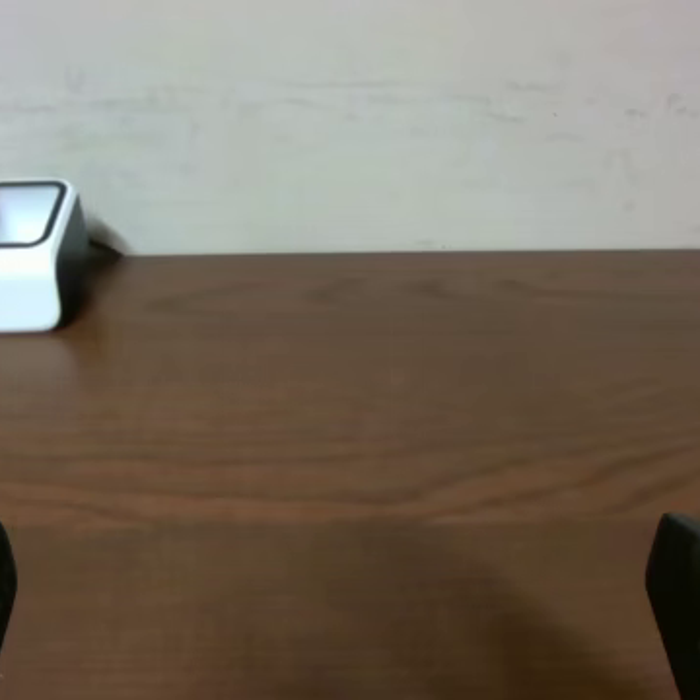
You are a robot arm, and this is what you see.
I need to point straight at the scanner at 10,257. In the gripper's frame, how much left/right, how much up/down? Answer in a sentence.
Move the gripper 22.9 cm to the left and 5.9 cm down.
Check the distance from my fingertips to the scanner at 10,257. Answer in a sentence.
I estimate 43.7 cm.
